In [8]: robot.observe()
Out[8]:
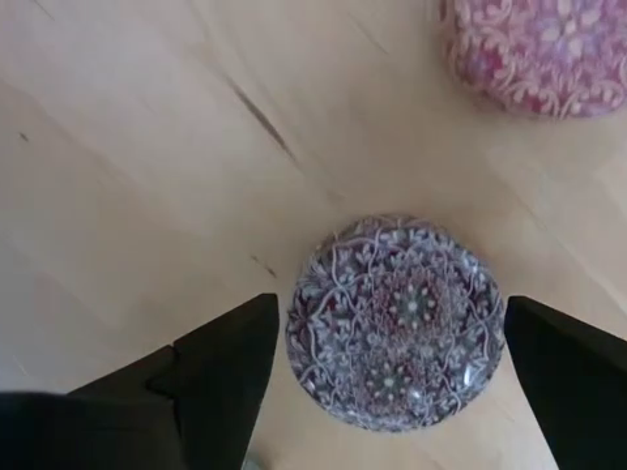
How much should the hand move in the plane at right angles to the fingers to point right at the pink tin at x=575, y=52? right 4.5 cm / up 6.3 cm
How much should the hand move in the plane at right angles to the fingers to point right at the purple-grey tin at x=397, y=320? right 0.3 cm / down 0.7 cm
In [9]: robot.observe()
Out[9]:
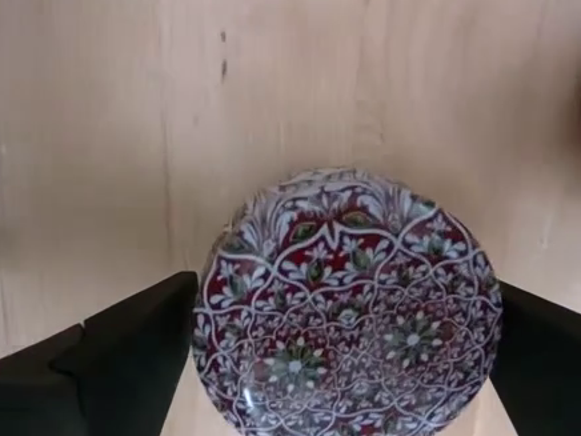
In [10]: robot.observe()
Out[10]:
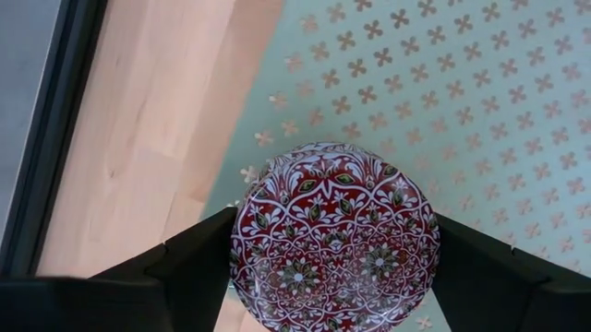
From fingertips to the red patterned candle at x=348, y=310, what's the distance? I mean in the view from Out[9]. 2.4 cm
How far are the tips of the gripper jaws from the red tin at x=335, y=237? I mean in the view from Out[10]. 2.3 cm
